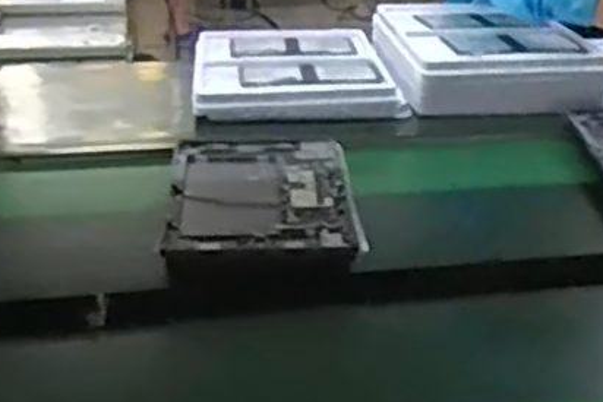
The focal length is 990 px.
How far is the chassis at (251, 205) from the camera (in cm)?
92.0
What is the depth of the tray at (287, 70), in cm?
127.9
